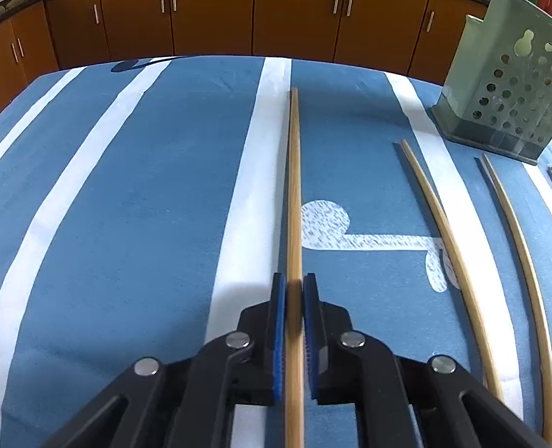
[request] What's the spatial distance between the spot at (474, 161) and the spot at (430, 299)? In centimeters, please. Just the number.
[reply] 14.5
[request] The spot at (161, 127) — depth? In centimeters, please. Just the number.
[reply] 20.0
[request] Depth of the spot at (474, 161) from the viewer? In centimeters, please. Just the number.
[reply] 20.2
[request] Can you tell me whether the spot at (109, 92) or the spot at (430, 299) is closer to the camera?
[reply] spot at (430, 299)
[request] Is the spot at (424, 383) at less than 10 centimetres from the camera?
[reply] Yes.
[request] Based on this photo, what's the distance between the spot at (252, 412) and the spot at (161, 127)? In centimeters, please. Just the number.
[reply] 19.3
